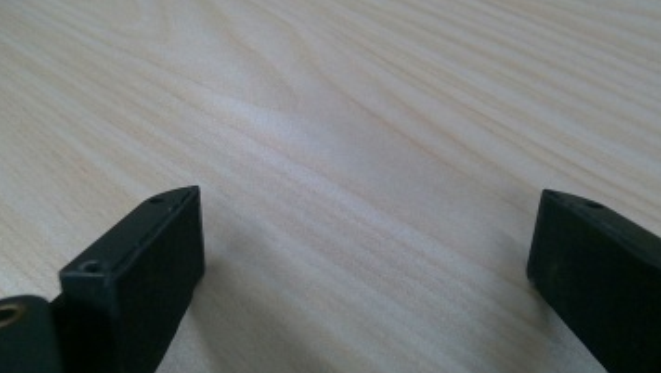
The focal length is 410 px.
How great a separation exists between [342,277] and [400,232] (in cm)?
1.9

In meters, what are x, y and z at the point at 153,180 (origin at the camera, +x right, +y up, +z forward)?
(-0.050, 0.002, 0.114)

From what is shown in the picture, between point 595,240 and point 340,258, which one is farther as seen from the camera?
point 340,258

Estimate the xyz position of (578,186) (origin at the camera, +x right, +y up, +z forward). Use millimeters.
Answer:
(70, 0, 114)

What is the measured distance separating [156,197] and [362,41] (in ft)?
0.304

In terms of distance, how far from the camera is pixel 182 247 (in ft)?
0.250

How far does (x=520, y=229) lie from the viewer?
0.108 metres

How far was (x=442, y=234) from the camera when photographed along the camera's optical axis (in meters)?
0.107

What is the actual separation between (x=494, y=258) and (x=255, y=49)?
10.0 cm

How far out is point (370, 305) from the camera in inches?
3.88

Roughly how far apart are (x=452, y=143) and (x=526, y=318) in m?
0.051

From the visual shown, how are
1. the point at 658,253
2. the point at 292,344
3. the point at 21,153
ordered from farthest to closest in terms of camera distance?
the point at 21,153 → the point at 292,344 → the point at 658,253

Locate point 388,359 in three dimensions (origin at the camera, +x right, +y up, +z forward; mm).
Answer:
(13, -39, 93)

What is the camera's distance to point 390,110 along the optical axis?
126 mm

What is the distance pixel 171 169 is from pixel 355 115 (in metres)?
0.057

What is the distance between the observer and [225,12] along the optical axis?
146mm

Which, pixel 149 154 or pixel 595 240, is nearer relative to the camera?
pixel 595 240

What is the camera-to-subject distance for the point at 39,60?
0.440 ft

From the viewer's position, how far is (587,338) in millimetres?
74

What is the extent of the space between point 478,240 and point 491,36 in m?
0.078

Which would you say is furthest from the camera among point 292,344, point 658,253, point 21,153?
point 21,153

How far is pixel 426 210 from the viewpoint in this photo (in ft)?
0.362
